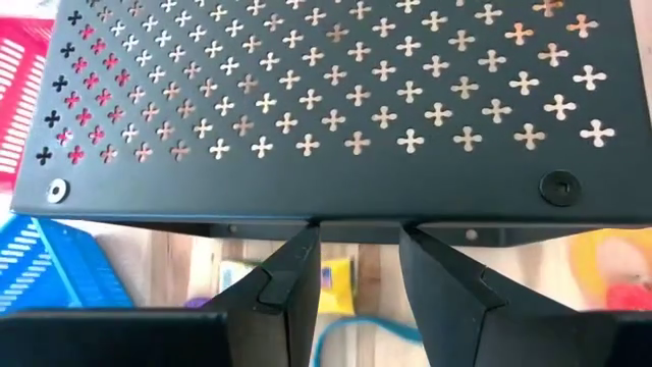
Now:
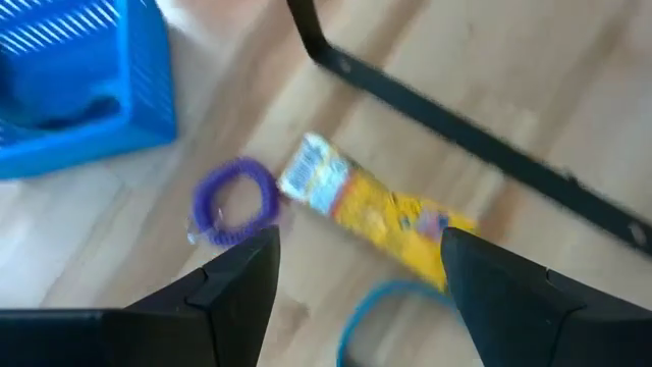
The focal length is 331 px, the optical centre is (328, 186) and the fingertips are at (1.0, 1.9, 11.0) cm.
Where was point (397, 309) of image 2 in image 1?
[344, 337]
